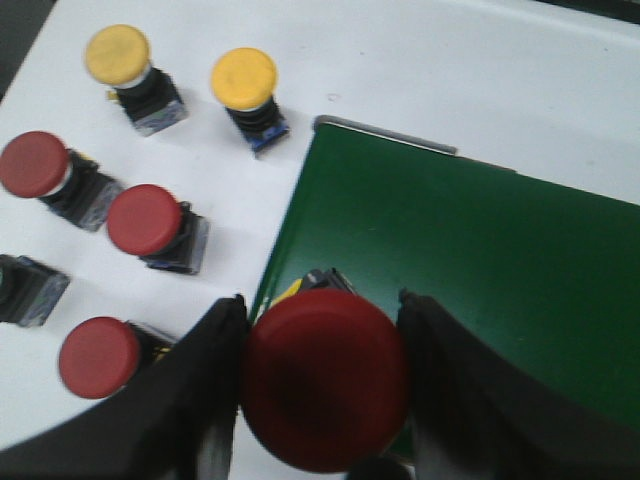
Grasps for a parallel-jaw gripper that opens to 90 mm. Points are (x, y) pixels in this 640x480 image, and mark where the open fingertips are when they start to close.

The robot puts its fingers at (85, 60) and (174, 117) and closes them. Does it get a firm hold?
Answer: Yes

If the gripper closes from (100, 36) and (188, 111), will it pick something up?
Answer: Yes

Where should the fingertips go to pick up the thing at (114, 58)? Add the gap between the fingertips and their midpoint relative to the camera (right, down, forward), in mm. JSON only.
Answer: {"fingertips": [[95, 107], [176, 52]], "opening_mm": 61, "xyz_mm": [-116, -87, 311]}

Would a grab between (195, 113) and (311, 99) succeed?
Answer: Yes

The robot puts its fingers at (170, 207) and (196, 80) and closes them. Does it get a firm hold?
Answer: No

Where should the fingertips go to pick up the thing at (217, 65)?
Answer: [[206, 118], [298, 86]]

